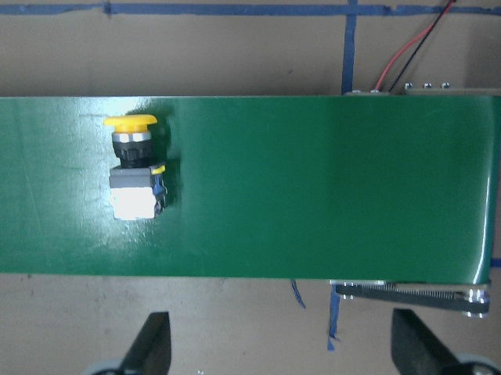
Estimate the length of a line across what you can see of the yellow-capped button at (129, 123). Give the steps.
Physical size ≈ 3.8 cm
Endpoints: (106, 125), (157, 122)
Size in pixels = √((157 − 106)² + (125 − 122)²) = 51 px
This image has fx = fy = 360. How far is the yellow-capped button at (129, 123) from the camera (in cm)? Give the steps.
Depth = focal length × physical size ÷ size in pixels = 360 × 3.8 ÷ 51 = 26.8 cm
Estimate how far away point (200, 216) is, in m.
0.31
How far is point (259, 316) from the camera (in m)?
0.39
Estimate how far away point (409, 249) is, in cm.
29.9
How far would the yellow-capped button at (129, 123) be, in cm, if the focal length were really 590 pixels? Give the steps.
Depth = focal length × physical size ÷ size in pixels = 590 × 3.8 ÷ 51 = 44.0 cm
